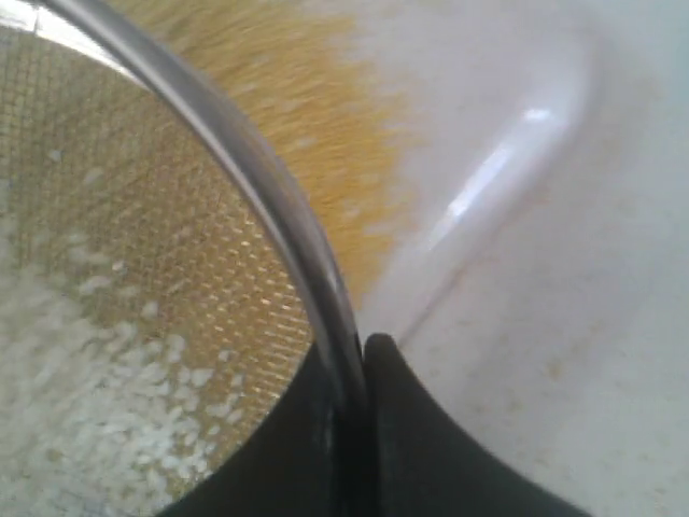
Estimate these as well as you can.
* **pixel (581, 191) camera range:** 184 millimeters
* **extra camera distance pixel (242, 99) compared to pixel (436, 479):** 121 millimeters
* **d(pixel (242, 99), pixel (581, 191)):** 122 millimeters
